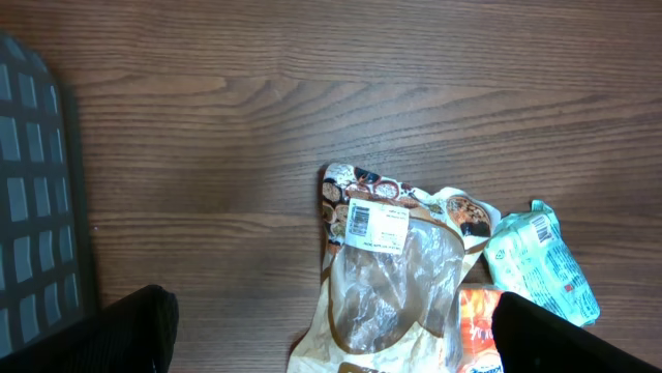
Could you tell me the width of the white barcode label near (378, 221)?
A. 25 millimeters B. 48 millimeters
B
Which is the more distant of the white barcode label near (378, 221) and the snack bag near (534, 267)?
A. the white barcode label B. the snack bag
B
